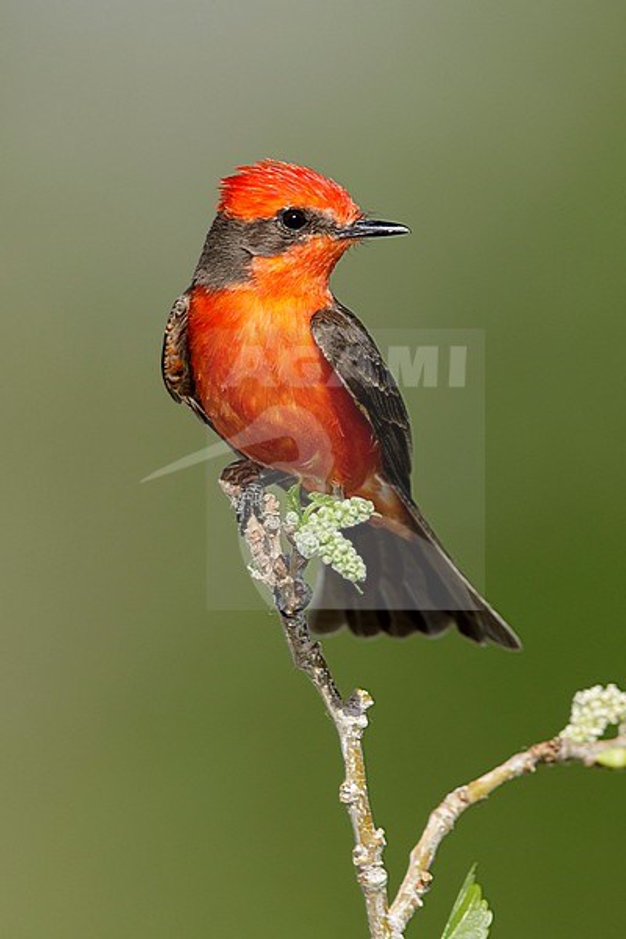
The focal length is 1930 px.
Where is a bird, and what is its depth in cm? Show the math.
Location: (316, 393)
Endpoints: (223, 182), (424, 633)
Apparent size = √((424 − 223)² + (633 − 182)²) = 494 px
Physical size ≈ 11.3 cm
Distance from the camera = focal length × physical size ÷ apparent size = 1930 × 11.3 ÷ 494 = 44.1 cm
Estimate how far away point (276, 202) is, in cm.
42.3
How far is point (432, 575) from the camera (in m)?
0.453
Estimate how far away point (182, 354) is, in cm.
45.0
